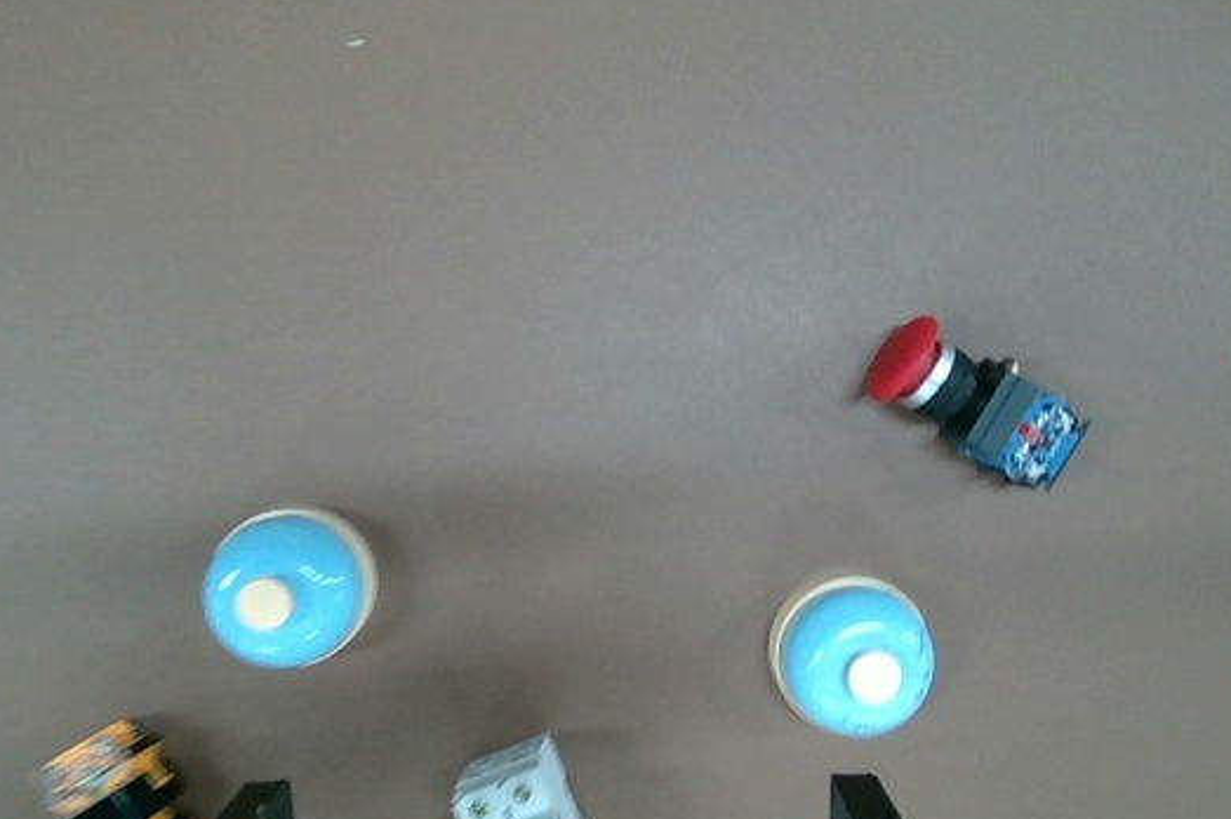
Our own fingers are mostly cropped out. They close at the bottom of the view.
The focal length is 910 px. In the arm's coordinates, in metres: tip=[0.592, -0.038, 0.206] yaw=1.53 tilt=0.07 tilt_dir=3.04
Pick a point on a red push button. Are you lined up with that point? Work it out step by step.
Red push button: at (970, 401)
Going straight down, the gripper lands at: (589, 582)
Gap right in the image ≈ 0.148 m
Gap up in the image ≈ 0.072 m
Image right, in the arm's axes = (cos(yaw), sin(yaw)) = (cos(1.53), sin(1.53)) = (0.041, 0.999)
Image up, in the arm's axes = (-sin(yaw), cos(yaw)) = (-0.999, 0.041)
Move = gap right * image right + gap up * image up = 0.148 * (0.041, 0.999) + 0.072 * (-0.999, 0.041) = (-0.066, 0.151) m
Target = tip + move = (0.592, -0.038) + (-0.066, 0.151) = (0.526, 0.113) m
Distance to move = sqrt((-0.066)^2 + 0.151^2) = 0.165 m
Lined up (within 0.02 m)? 0.165 >= 0.02, so no
